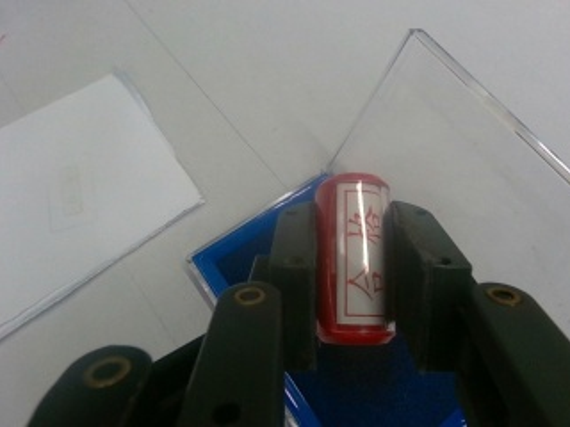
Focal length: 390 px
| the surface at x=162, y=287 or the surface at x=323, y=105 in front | The surface at x=162, y=287 |
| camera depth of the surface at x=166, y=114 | 23.8 cm |
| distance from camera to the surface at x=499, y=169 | 21.9 cm |
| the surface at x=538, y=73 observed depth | 24.7 cm |
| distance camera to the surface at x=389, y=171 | 22.0 cm |
